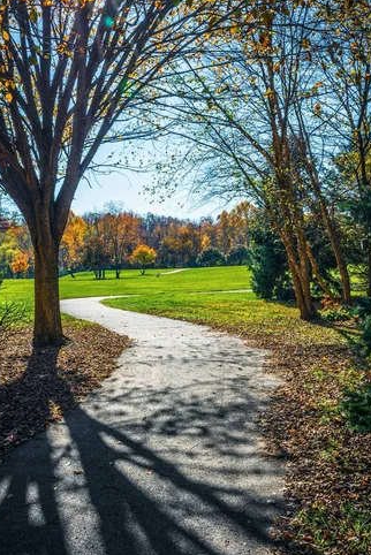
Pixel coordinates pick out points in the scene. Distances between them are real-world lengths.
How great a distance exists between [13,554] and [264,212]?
40.5ft

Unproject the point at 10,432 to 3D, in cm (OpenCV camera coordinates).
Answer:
(-198, 175, 463)

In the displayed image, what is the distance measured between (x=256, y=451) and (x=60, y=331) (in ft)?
20.6

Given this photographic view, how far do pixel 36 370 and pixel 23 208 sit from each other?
3513mm

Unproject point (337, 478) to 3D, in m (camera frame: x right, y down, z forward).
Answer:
(1.24, 1.64, 3.36)

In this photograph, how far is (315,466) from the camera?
141 inches

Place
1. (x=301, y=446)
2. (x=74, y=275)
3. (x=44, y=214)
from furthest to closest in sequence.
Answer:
(x=74, y=275) > (x=44, y=214) > (x=301, y=446)

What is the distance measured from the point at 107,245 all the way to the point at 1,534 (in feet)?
181

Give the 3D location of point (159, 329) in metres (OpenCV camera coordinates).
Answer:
(-0.78, 1.56, 12.12)

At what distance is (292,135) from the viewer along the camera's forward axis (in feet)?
38.9

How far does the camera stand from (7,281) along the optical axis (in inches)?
2343

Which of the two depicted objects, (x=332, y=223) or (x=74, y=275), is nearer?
(x=332, y=223)

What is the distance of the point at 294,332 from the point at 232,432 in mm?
7069

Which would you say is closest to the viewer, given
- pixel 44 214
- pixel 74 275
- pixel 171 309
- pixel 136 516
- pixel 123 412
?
pixel 136 516

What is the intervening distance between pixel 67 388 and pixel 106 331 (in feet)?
19.0

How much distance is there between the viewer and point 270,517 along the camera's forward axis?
2954 millimetres

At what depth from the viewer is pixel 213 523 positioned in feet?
9.56

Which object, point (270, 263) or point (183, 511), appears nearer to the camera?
point (183, 511)

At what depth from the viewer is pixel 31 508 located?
10.4ft

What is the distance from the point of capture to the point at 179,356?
829 centimetres

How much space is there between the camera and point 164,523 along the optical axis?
9.68 ft

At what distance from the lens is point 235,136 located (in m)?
11.7

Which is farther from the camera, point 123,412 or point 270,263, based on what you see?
point 270,263
